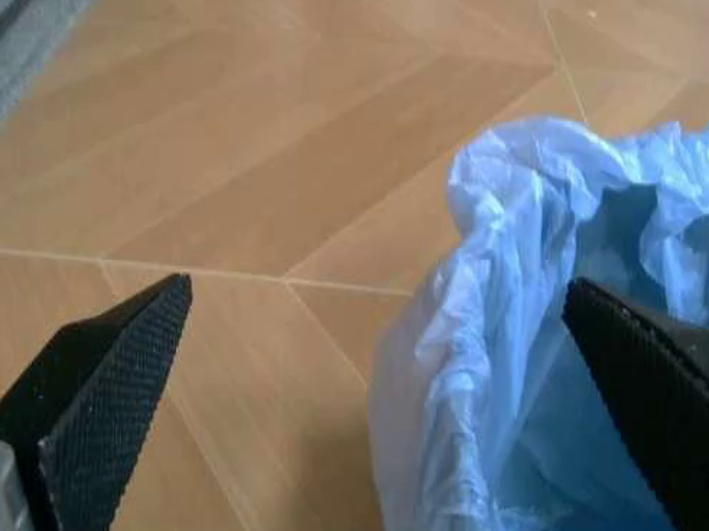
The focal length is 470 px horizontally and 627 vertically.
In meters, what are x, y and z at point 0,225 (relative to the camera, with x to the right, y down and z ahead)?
(-0.386, -0.033, 0.495)

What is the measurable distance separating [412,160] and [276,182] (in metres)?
0.175

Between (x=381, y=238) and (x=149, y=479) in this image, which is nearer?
(x=149, y=479)

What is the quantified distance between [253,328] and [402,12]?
1.873 ft

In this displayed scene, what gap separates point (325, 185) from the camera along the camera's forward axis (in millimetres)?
569

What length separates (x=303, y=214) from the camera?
1.770ft

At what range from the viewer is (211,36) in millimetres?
745

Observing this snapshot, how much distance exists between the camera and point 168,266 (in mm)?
484

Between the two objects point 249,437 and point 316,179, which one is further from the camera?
point 316,179

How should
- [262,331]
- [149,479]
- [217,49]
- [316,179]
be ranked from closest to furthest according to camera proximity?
[149,479] < [262,331] < [316,179] < [217,49]

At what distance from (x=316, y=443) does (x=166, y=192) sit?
0.301 m

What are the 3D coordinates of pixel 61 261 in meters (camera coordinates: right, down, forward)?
(-0.306, -0.003, 0.475)

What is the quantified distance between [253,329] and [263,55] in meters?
0.403

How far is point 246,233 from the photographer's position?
51.8cm

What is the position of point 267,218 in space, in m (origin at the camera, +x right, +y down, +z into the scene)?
(-0.099, -0.040, 0.531)

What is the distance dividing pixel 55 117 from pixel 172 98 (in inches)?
5.89

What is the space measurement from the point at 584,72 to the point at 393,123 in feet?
1.123

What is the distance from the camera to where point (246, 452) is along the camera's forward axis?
382 mm

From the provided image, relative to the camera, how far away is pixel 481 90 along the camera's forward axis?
2.336ft

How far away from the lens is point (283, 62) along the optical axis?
0.716 metres

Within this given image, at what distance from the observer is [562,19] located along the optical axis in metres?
0.862

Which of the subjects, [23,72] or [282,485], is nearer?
[282,485]

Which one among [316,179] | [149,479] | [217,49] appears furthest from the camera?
[217,49]
